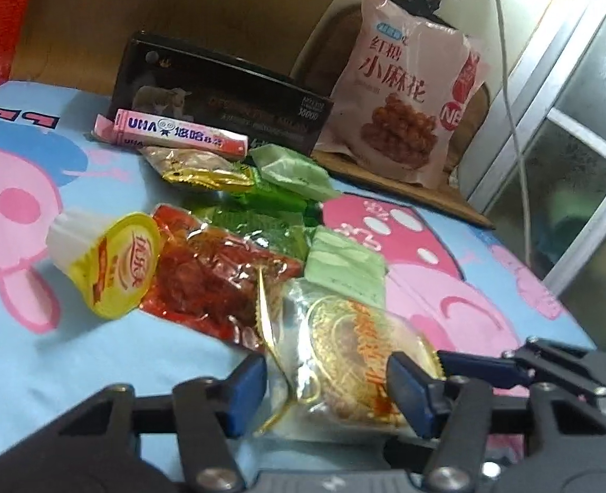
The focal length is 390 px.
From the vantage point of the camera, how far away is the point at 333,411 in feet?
0.411

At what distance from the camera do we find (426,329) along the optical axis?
254mm

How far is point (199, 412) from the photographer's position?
81mm

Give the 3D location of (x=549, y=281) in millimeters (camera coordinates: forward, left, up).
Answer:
(536, -391, -51)

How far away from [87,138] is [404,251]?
0.945 feet

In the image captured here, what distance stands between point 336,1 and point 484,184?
0.456 meters

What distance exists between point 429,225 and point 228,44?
0.332 meters

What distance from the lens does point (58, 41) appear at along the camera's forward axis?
34.3cm

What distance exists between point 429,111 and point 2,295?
1.644 ft

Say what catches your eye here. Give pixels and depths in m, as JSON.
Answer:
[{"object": "blue cartoon bedsheet", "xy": [7, 382], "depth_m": 0.106}, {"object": "red packet", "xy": [213, 276], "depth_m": 0.188}, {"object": "yellow-lidded jelly cup", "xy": [112, 266], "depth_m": 0.144}, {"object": "black box", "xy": [217, 92], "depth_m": 0.312}, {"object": "pink candy stick", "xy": [180, 132], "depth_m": 0.298}, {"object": "round sesame pastry", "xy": [350, 360], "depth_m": 0.141}]

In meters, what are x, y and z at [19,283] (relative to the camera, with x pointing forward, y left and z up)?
(0.142, 0.128, -0.014)

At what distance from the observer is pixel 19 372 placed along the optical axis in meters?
0.112

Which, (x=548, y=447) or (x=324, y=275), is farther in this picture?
(x=324, y=275)

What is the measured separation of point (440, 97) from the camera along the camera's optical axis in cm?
48.3

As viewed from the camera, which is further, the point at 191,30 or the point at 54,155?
the point at 191,30

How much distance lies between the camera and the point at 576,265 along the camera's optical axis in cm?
50.0

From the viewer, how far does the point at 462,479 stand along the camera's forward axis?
5.6 centimetres

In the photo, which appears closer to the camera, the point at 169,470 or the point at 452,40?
the point at 169,470
